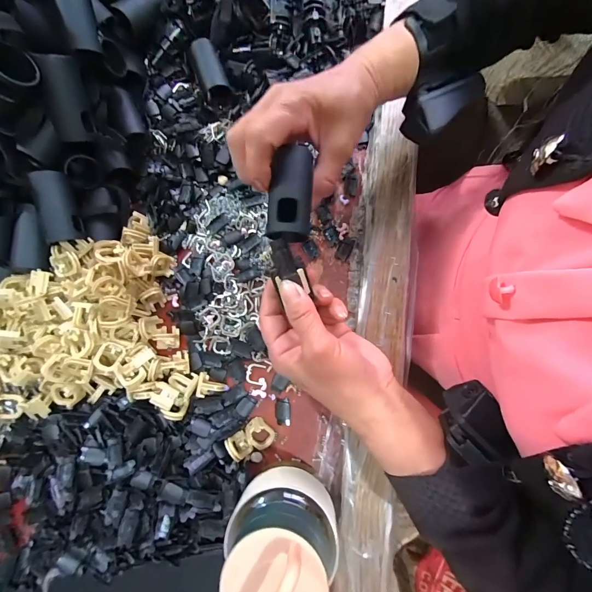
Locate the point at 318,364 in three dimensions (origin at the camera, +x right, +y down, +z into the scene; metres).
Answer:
(0.014, 0.042, 0.197)

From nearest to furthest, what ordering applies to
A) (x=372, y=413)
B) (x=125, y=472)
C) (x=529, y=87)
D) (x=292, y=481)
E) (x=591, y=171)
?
(x=591, y=171)
(x=372, y=413)
(x=292, y=481)
(x=125, y=472)
(x=529, y=87)

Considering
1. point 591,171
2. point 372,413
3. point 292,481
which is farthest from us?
point 292,481

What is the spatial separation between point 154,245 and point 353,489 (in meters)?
0.287

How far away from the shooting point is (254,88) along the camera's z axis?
0.351 metres

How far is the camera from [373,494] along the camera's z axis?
0.267 m

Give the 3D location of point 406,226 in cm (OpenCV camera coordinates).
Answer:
(10.8, -6.8, 31.1)

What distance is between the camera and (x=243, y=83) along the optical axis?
1.130 feet

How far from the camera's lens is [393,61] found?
22.5 centimetres

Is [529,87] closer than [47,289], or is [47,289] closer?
[47,289]

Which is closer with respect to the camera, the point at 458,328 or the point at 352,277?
the point at 458,328

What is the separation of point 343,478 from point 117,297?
25.4 cm

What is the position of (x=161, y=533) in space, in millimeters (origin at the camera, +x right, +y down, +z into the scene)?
(-106, 188, 252)

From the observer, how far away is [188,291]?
0.318m

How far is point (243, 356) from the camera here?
304 mm

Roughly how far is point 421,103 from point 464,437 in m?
0.247

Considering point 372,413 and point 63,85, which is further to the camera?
point 63,85

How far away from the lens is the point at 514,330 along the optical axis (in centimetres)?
16.7

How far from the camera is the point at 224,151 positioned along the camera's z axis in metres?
0.332

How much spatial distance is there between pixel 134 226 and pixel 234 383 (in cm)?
18.7

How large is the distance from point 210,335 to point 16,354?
0.174 metres

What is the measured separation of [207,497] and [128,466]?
71mm

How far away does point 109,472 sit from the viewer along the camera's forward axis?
26.2 centimetres
